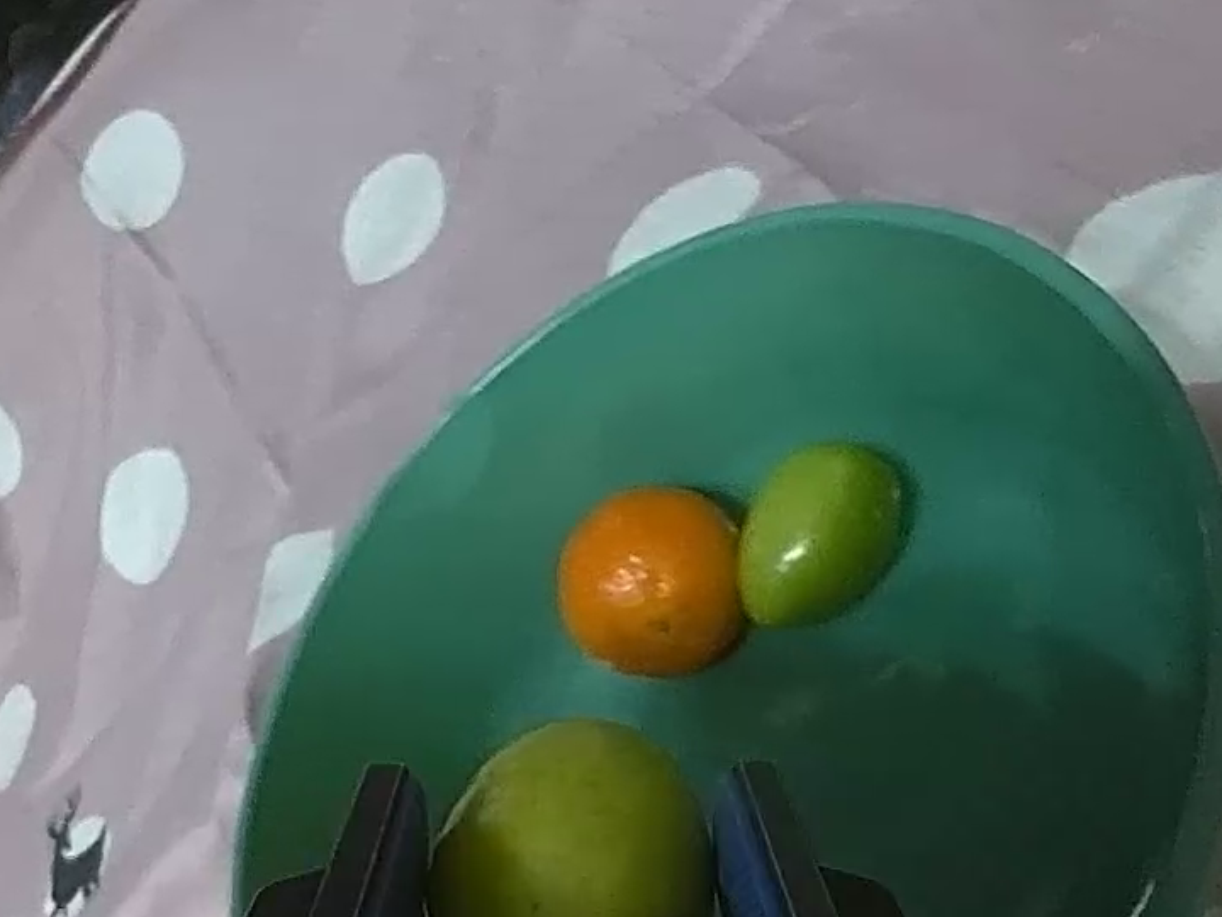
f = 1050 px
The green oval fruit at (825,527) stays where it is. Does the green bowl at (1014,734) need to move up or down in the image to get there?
Up
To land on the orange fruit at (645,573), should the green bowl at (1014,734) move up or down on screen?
Up
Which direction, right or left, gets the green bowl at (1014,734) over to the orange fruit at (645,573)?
Left
